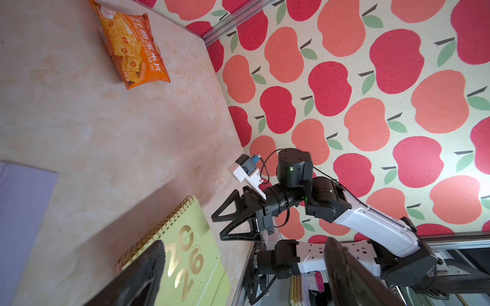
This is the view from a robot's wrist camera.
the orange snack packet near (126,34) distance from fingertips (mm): 364
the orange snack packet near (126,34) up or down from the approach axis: up
